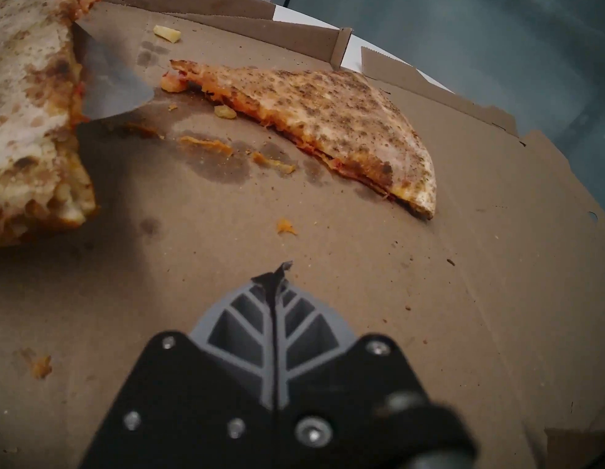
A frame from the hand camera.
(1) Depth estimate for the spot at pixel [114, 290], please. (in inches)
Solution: Somewhere near 3.8 in.
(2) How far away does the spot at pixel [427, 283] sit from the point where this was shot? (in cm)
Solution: Depth: 17.2 cm.
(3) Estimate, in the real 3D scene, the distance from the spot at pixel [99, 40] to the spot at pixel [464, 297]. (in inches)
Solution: Close to 11.7 in.
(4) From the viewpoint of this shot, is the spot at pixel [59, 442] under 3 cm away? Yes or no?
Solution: no
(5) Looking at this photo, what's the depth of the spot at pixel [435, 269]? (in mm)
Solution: I'd say 181 mm.
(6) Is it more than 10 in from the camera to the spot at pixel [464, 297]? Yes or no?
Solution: no
